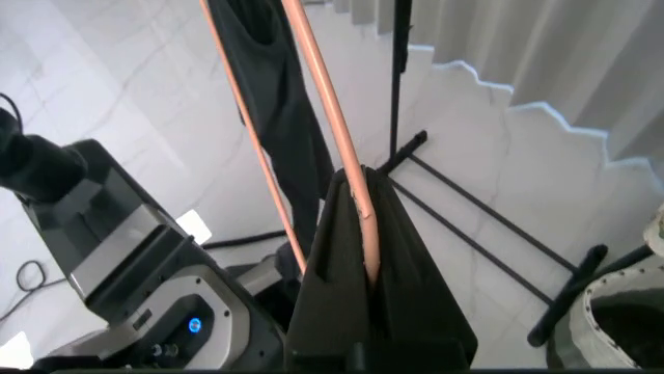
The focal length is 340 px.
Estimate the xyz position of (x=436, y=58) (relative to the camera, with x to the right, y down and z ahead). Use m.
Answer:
(0.502, -0.609, 1.576)

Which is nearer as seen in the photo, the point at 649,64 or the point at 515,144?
the point at 649,64

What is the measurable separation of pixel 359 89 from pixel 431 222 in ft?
2.411

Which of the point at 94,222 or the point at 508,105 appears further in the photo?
the point at 508,105

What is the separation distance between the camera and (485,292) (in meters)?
1.045

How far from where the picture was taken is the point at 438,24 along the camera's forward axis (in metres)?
1.461

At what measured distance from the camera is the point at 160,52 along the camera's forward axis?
1882 millimetres

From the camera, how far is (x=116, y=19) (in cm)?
212.6

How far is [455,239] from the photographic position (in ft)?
3.761

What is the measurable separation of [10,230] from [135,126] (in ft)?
2.142

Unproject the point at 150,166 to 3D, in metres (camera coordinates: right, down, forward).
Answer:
(-0.787, -0.088, 1.449)

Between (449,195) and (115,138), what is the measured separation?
5.003 feet

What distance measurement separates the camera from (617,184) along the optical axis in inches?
46.19

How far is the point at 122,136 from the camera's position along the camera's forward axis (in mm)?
1570

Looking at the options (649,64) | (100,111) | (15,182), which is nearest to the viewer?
(15,182)

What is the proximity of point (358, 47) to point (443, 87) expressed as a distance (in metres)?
0.509

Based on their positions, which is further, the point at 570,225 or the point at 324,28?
the point at 324,28

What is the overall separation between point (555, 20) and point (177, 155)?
153.7 centimetres

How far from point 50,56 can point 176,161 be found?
4.499 ft

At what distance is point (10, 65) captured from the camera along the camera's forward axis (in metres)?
2.008

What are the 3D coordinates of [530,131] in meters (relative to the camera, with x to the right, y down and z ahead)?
(0.810, -0.224, 1.337)

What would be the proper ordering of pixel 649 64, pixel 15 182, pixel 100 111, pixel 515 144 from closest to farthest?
pixel 15 182, pixel 649 64, pixel 515 144, pixel 100 111

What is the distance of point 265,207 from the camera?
1287 mm
